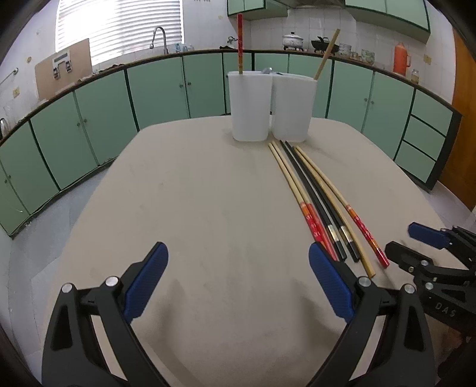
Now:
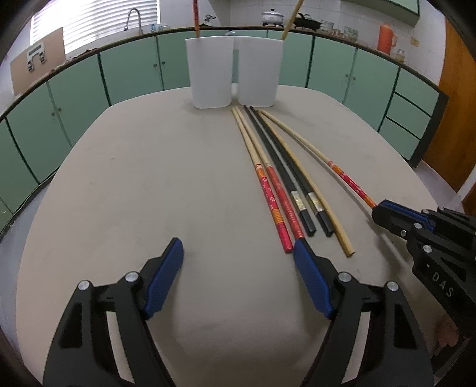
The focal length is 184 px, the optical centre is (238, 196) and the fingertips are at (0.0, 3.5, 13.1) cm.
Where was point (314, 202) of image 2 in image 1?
[345, 234]
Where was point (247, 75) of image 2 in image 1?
[284, 111]
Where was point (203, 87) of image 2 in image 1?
[244, 121]
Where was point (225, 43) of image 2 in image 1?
[265, 82]
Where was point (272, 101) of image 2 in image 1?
[304, 136]
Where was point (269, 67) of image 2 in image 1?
[304, 105]
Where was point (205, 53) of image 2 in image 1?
[247, 90]
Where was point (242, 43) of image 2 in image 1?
[280, 82]
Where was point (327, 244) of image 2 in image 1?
[354, 267]
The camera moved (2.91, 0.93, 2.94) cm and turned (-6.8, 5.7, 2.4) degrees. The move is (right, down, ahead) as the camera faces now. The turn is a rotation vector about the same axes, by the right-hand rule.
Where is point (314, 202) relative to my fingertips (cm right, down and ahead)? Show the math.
Match in image 1: (345, 234)
Lens distortion: too large to triangulate
Depth ≈ 14.0 cm
Right of the camera ≈ 6.1 cm
Down from the camera ≈ 0.6 cm
Offset = (right, down, depth) - fingertips = (6.1, 0.6, 14.0) - (0.0, 3.5, 13.1) = (6.1, -2.9, 0.9) cm
Between the fingers? no
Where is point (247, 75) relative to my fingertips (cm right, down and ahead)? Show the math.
Match in image 1: (284, 111)
Lens distortion: too large to triangulate
Depth ≈ 23.5 cm
Right of the camera ≈ 1.3 cm
Down from the camera ≈ -18.2 cm
Offset = (right, down, depth) - fingertips = (1.3, -18.2, 23.5) - (0.0, 3.5, 13.1) = (1.3, -21.7, 10.4) cm
Between the fingers? no
